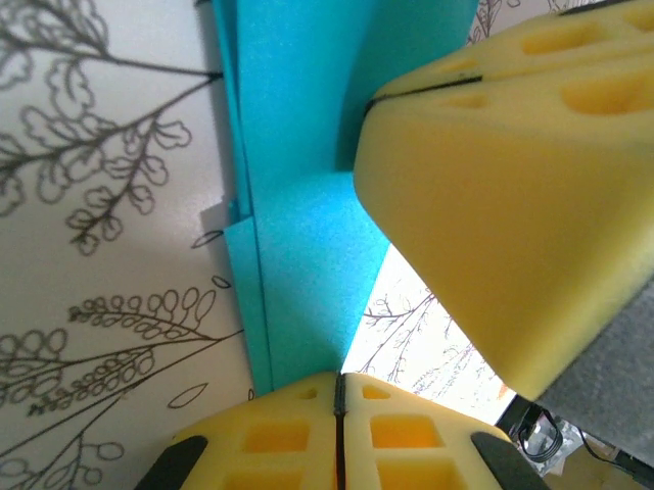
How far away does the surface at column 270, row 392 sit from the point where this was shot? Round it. About 8 centimeters.
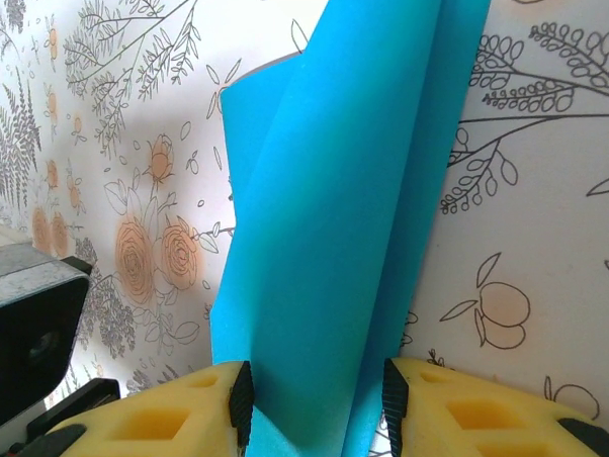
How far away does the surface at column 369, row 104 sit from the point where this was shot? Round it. About 8 centimeters.
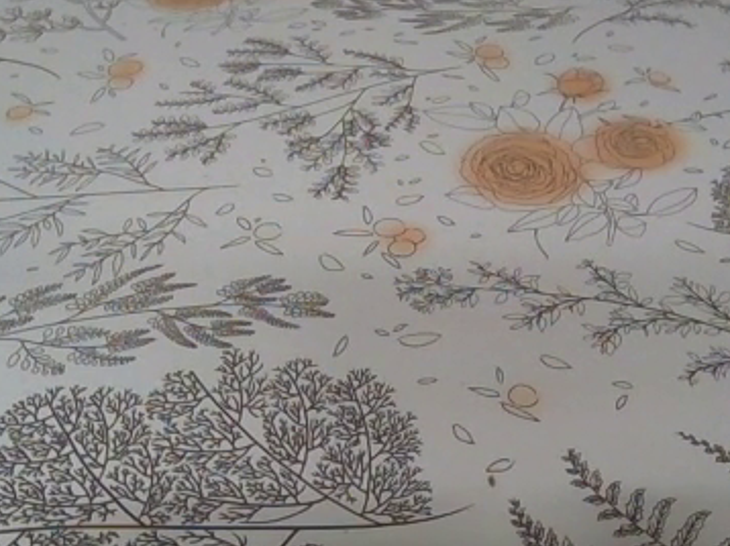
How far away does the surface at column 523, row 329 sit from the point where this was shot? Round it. About 22 centimeters.
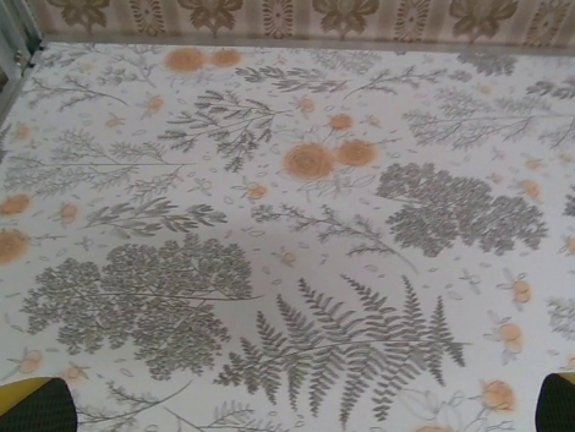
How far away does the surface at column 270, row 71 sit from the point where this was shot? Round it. About 47 centimeters.
